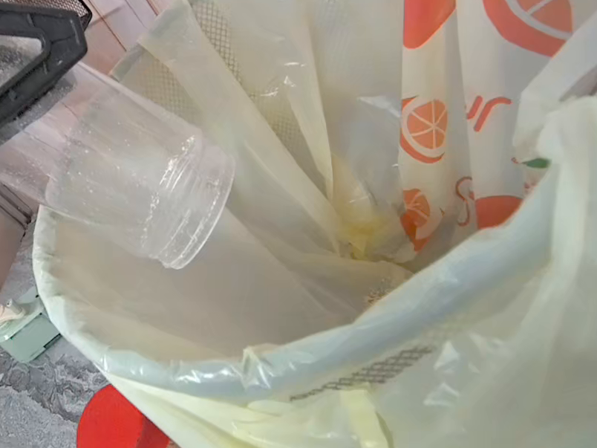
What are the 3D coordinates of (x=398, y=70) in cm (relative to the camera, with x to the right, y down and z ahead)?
(5.7, -9.2, 36.1)

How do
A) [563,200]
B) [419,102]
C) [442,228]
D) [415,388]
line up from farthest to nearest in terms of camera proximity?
[442,228]
[419,102]
[415,388]
[563,200]

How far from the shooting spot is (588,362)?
0.144 metres

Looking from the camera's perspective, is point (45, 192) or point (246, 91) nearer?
point (45, 192)

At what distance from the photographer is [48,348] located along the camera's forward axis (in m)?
0.624

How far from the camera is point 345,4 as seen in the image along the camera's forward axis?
1.093ft

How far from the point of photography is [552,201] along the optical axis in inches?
5.76

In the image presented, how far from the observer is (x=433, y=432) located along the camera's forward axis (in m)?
0.163

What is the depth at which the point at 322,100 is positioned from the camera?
373 millimetres

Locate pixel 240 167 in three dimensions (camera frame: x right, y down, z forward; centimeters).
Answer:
(-4.2, -3.8, 36.5)

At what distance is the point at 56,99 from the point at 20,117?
0.052 ft

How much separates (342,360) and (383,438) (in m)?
0.035

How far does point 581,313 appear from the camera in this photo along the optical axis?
140mm

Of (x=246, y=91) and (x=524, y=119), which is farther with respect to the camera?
(x=246, y=91)

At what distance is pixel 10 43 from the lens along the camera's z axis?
0.485 feet

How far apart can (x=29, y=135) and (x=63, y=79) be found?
2.3 centimetres

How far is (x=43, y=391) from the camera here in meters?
0.588

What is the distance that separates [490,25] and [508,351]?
0.564 ft

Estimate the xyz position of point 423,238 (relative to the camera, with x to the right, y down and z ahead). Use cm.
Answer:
(8.3, 0.9, 42.7)

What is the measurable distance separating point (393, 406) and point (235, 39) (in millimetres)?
242

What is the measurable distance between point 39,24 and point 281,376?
0.423 feet

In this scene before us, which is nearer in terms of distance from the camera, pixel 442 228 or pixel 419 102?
pixel 419 102

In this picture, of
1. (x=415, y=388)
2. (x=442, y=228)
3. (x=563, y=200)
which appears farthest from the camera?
(x=442, y=228)
